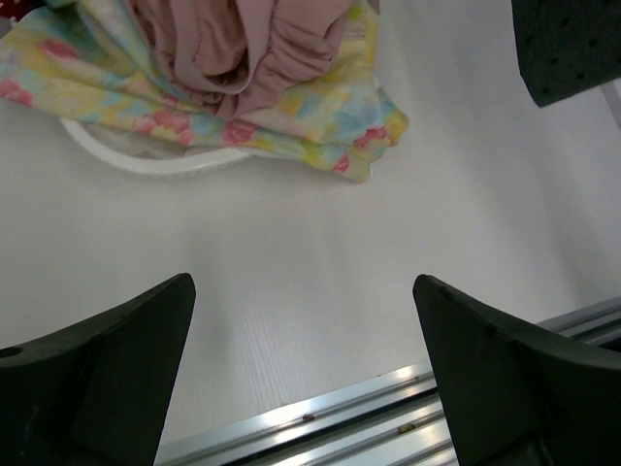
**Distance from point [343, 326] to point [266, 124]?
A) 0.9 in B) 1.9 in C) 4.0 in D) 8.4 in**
D

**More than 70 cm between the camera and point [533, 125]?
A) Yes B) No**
B

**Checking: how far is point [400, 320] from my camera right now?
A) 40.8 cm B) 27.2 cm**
A

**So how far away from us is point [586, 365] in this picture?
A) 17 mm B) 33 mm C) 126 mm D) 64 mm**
D

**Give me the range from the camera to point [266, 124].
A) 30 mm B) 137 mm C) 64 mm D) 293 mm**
D

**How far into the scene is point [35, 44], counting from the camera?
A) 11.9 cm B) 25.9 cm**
B

